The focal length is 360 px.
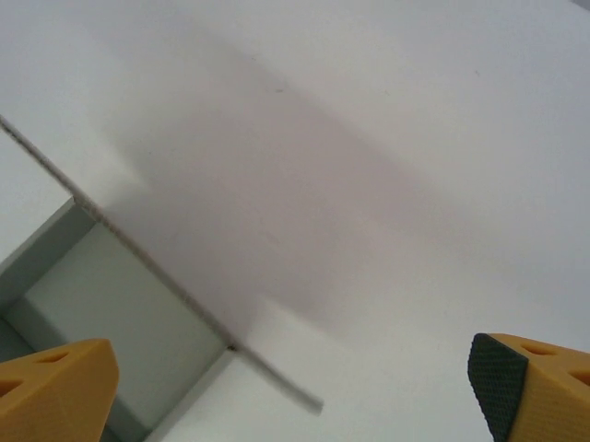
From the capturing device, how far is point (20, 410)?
0.066 meters

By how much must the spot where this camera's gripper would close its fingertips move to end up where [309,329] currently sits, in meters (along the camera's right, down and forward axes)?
(0.008, 0.043, 0.167)

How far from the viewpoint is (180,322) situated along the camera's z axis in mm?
257

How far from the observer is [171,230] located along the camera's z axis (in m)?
0.271

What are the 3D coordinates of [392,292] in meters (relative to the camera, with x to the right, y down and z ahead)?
(0.071, 0.054, 0.268)

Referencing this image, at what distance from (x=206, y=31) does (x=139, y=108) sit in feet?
0.292

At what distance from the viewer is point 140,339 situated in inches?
9.98

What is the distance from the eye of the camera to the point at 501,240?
0.921 ft

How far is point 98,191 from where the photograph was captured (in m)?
0.275

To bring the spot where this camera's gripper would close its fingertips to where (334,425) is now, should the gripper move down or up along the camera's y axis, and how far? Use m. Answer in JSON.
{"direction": "down", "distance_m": 0.107}

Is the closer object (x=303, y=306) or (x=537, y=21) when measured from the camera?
(x=303, y=306)

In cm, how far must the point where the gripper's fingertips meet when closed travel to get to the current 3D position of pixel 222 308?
17.8

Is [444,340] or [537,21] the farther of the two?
[537,21]

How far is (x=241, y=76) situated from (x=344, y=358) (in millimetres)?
238

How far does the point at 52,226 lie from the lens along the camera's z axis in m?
0.267

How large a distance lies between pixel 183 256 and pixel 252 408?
0.118m

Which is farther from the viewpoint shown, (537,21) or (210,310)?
(537,21)

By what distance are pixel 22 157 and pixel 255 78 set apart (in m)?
0.194

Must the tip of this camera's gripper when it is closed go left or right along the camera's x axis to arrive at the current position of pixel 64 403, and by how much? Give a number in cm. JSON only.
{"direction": "left", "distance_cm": 5.1}

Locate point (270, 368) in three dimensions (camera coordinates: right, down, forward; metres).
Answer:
(-0.018, 0.105, 0.253)

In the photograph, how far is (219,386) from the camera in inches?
9.82

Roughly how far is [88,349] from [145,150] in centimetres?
22.7

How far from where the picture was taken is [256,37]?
31.0 centimetres

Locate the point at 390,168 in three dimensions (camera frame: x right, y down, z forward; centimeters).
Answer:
(7.5, -4.1, 29.0)

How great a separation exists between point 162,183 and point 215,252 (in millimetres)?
69
